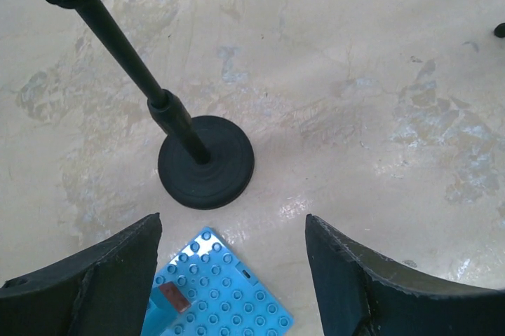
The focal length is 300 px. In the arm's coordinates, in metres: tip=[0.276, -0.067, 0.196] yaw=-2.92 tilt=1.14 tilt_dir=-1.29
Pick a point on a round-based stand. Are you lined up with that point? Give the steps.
Round-based stand: at (207, 185)
Spot straight below the gripper: (258, 242)
Offset right in the picture ≈ -0.053 m
Offset up in the picture ≈ 0.060 m
Picture right, in the arm's axes = (cos(yaw), sin(yaw)) = (cos(-2.92), sin(-2.92)) = (-0.976, -0.220)
Picture up, in the arm's axes = (-sin(yaw), cos(yaw)) = (0.220, -0.976)
Move = offset right × picture right + offset up × picture up = -0.053 × (-0.976, -0.220) + 0.060 × (0.220, -0.976) = (0.065, -0.047) m
New position = tip + move = (0.276, -0.067) + (0.065, -0.047) = (0.341, -0.114) m
Length of the move = √(0.065² + (-0.047)²) = 0.080 m
Lined up (within 0.02 m)? 0.080 ≥ 0.02, so no
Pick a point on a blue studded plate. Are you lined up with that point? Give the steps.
Blue studded plate: at (234, 309)
Spot straight below the gripper: (258, 242)
Offset right in the picture ≈ -0.022 m
Offset up in the picture ≈ -0.065 m
Picture right, in the arm's axes = (cos(yaw), sin(yaw)) = (cos(-2.92), sin(-2.92)) = (-0.976, -0.220)
Picture up, in the arm's axes = (-sin(yaw), cos(yaw)) = (0.220, -0.976)
Move = offset right × picture right + offset up × picture up = -0.022 × (-0.976, -0.220) + (-0.065) × (0.220, -0.976) = (0.007, 0.068) m
New position = tip + move = (0.276, -0.067) + (0.007, 0.068) = (0.283, 0.001) m
Length of the move = √(0.007² + 0.068²) = 0.068 m
Lined up (within 0.02 m)? 0.068 ≥ 0.02, so no
